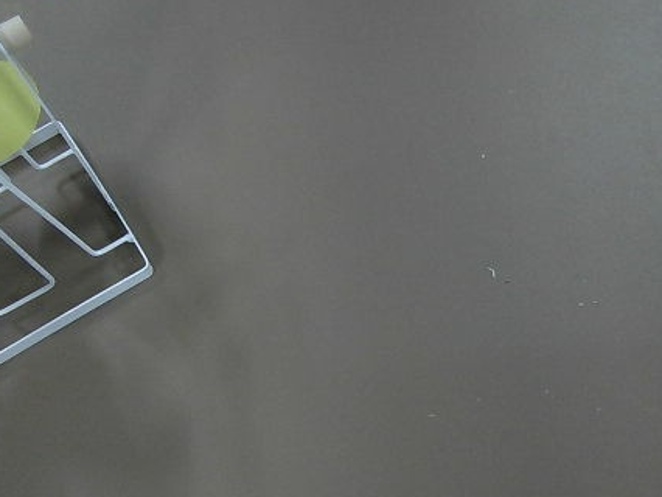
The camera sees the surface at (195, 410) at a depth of 0.444 m.
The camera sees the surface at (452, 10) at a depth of 0.559 m.
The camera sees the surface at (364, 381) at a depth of 0.452 m.
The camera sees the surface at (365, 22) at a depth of 0.554 m.
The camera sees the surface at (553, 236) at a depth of 0.491 m.
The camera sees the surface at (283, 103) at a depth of 0.527 m.
